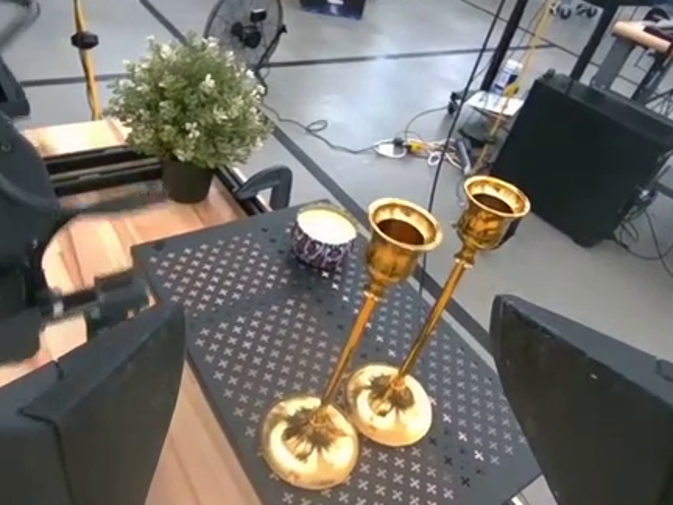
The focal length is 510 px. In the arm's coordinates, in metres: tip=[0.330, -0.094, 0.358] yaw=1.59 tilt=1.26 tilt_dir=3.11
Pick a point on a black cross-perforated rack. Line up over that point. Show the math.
Black cross-perforated rack: pixel (270, 307)
Going straight down, the gripper lands: below the picture
Offset right in the picture ≈ 0.008 m
Offset up in the picture ≈ 0.219 m
Picture right, in the arm's axes = (cos(yaw), sin(yaw)) = (cos(1.59), sin(1.59)) = (-0.019, 1.000)
Picture up, in the arm's axes = (-sin(yaw), cos(yaw)) = (-1.000, -0.019)
Move = offset right × picture right + offset up × picture up = 0.008 × (-0.019, 1.000) + 0.219 × (-1.000, -0.019) = (-0.219, 0.004) m
New position = tip + move = (0.330, -0.094) + (-0.219, 0.004) = (0.111, -0.090) m
Length of the move = √((-0.219)² + 0.004²) = 0.219 m
Lined up to begin with (within 0.02 m)? 0.219 ≥ 0.02, so no
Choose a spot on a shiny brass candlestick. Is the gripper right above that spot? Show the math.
Shiny brass candlestick: pixel (307, 430)
Going straight down, the gripper lands: below the picture
Offset right in the picture ≈ 0.036 m
Offset up in the picture ≈ 0.102 m
Picture right, in the arm's axes = (cos(yaw), sin(yaw)) = (cos(1.59), sin(1.59)) = (-0.019, 1.000)
Picture up, in the arm's axes = (-sin(yaw), cos(yaw)) = (-1.000, -0.019)
Move = offset right × picture right + offset up × picture up = 0.036 × (-0.019, 1.000) + 0.102 × (-1.000, -0.019) = (-0.103, 0.034) m
New position = tip + move = (0.330, -0.094) + (-0.103, 0.034) = (0.227, -0.060) m
Length of the move = √((-0.103)² + 0.034²) = 0.108 m
Lined up (within 0.02 m)? 0.108 ≥ 0.02, so no
